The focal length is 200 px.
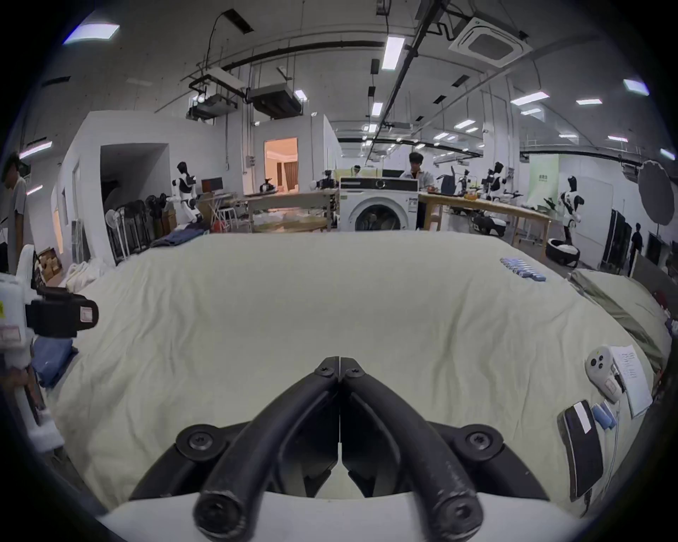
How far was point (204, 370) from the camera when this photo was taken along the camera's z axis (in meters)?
0.244

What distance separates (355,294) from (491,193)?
14.941 ft

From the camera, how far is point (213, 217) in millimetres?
4001

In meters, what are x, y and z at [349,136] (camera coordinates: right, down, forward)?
(0.479, -5.945, 7.589)

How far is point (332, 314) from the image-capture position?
0.384 metres

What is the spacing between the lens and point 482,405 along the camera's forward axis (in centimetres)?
18.1

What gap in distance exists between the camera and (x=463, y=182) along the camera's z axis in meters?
5.226

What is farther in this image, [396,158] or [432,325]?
[396,158]

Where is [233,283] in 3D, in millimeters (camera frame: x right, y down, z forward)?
(-283, 33, 495)

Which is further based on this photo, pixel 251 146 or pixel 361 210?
pixel 251 146

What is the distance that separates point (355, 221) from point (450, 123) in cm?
892.9

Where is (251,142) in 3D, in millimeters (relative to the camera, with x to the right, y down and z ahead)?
(-2829, -4168, 5226)

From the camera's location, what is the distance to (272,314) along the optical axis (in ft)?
1.243

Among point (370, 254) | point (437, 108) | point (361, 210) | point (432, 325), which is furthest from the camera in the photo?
point (437, 108)

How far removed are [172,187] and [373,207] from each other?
3.655 metres

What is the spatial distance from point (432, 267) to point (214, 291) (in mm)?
615

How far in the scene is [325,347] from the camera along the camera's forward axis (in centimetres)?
30.7

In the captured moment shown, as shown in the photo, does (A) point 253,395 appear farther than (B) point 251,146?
No

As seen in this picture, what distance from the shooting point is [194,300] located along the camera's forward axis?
40.8cm

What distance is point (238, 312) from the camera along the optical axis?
382mm

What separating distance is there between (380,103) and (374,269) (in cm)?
709.0

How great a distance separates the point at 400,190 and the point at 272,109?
5461 mm

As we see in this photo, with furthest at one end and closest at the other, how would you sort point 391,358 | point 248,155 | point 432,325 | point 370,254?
1. point 248,155
2. point 370,254
3. point 432,325
4. point 391,358
